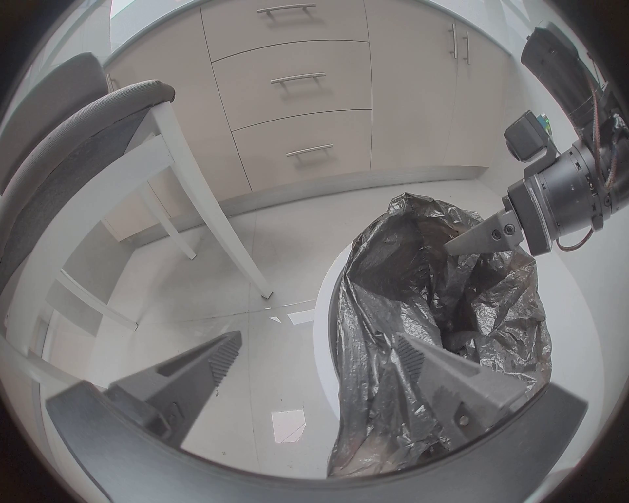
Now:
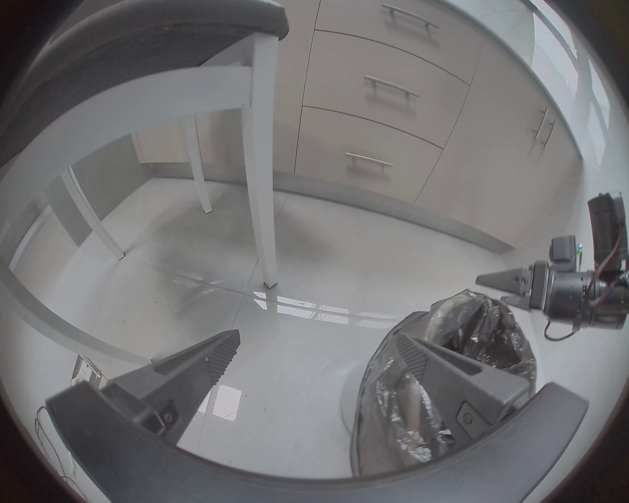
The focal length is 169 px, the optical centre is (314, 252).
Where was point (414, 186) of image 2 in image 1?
[362, 154]
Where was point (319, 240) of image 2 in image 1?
[297, 240]
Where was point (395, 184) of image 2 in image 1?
[344, 160]
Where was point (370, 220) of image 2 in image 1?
[337, 202]
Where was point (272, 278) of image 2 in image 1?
[266, 289]
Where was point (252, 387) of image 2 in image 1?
[284, 389]
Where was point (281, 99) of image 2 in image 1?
[211, 134]
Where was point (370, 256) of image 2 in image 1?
[348, 233]
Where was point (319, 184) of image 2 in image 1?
[278, 191]
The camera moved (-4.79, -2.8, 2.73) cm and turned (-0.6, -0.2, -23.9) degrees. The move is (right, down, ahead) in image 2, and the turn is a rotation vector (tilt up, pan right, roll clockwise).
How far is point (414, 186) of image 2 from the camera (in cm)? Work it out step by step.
In image 1: (362, 154)
Lens distortion: too large to triangulate
Estimated depth ≈ 52.2 cm
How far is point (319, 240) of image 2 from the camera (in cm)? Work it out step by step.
In image 1: (297, 240)
Lens distortion: small
Corrected for the turn = (297, 240) rotated by (0.6, 0.2, 23.9) degrees = (304, 233)
Disparity in x = 304 - 319 = -15 px
Pixels from centre = 304 - 314 = -10 px
Depth = (focal length × move right - pixels from centre × move ahead) / disparity = (169 × (-4.79) - (-10) × 2.73) / (-15) = (-809.51 - (-27.3)) / (-15) = -782.21 / (-15) = 52.1 cm
